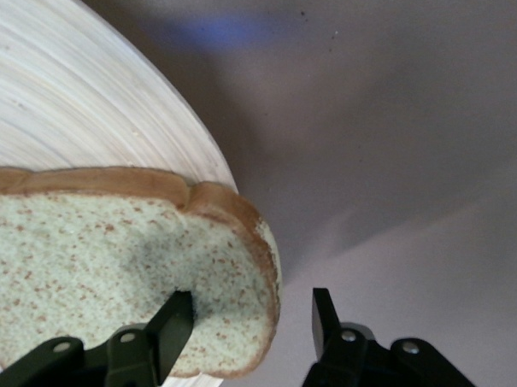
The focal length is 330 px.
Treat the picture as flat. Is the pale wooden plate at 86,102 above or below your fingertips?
In the picture, the pale wooden plate at 86,102 is above the fingertips.

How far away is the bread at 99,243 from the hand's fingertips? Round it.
My estimate: 8 centimetres.

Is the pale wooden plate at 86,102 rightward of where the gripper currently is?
No

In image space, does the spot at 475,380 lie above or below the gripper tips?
The spot at 475,380 appears below the gripper tips in the 2D image.

